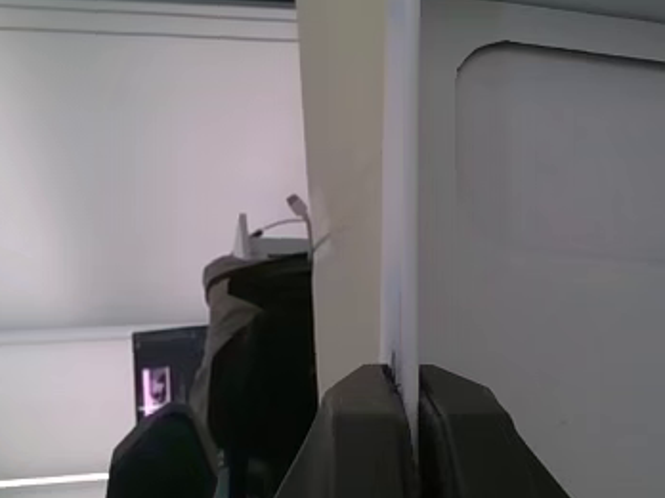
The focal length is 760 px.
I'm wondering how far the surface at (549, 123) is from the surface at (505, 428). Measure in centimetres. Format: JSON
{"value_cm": 7.2}
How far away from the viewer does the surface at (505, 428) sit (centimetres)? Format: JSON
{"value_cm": 7.3}
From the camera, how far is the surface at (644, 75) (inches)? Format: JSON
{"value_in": 5.3}
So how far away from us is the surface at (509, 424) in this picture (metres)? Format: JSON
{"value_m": 0.074}
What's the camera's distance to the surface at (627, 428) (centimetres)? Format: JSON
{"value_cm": 10.9}
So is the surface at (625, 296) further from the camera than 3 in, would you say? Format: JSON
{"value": true}
